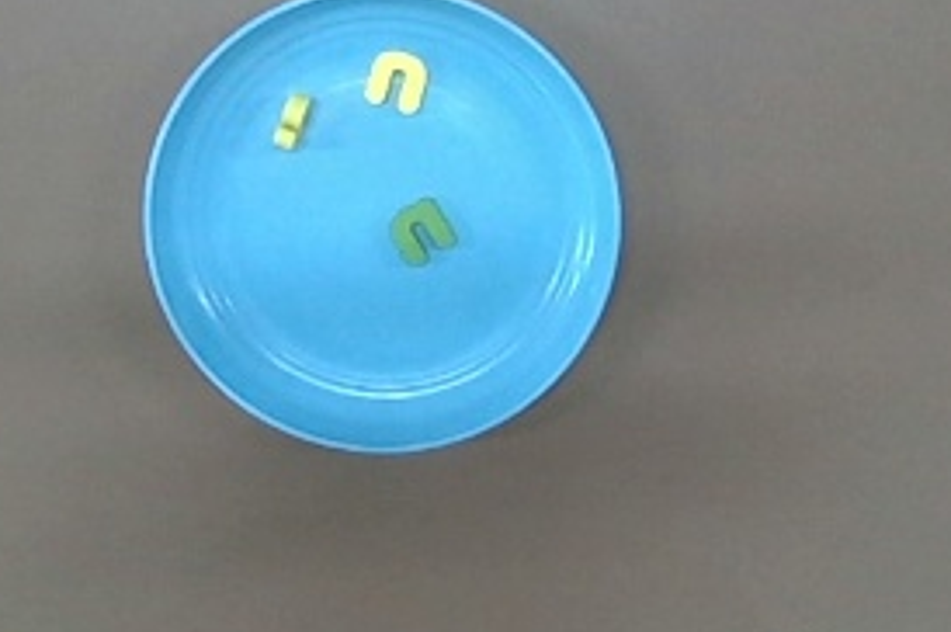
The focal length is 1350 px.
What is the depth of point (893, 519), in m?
0.602
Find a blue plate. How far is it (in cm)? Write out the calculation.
Position in the image: (390, 279)
Edges: (216, 51), (549, 385)
Span in the image = sqrt((549 - 216)^2 + (385 - 51)^2) = 472 px
Physical span ≈ 19.7 cm
Depth = focal length * physical span / span in the image = 1350 * 19.7 / 472 = 56.3 cm
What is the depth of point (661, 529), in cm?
60.2
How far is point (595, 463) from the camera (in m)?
0.598
